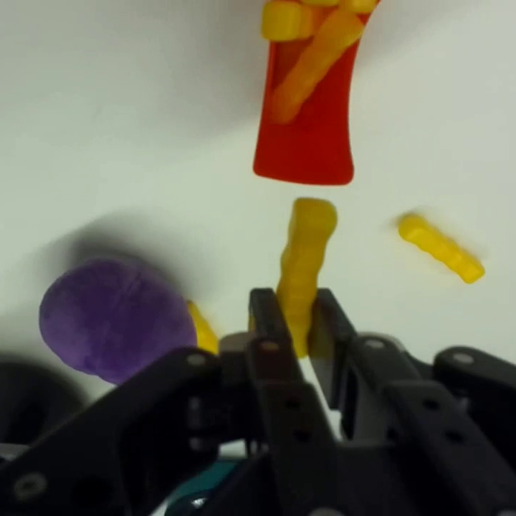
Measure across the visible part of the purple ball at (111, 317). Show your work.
True span ≈ 7.1 cm
Opposite edges: (51, 348), (171, 288)
Apparent span = √((171 − 51)² + (348 − 288)²) = 134 px
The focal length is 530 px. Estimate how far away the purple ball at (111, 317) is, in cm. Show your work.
Depth = focal length × true span / apparent span = 530 × 7.1 / 134 = 28.1 cm
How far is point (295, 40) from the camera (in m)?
0.184
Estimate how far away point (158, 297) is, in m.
0.278
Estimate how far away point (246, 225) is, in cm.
29.0
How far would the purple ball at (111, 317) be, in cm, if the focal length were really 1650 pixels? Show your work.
Depth = focal length × true span / apparent span = 1650 × 7.1 / 134 = 87.4 cm
